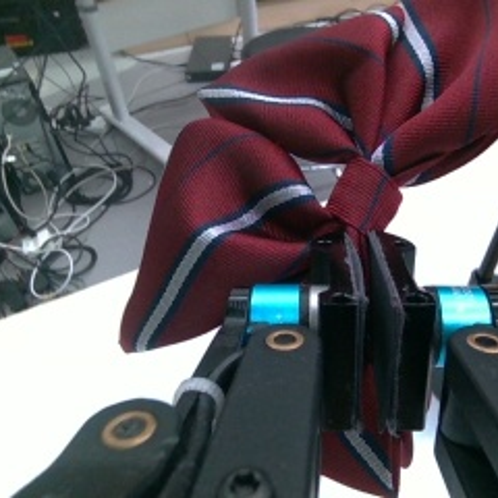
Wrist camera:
(1) How far is the knot from me, looking through this camera? Reply in plain English.
Solution: The depth is 112 mm.
(2) Set the gripper width for the knot: how wide is it? Reply in plain English.
Solution: Somewhere near 17 mm.
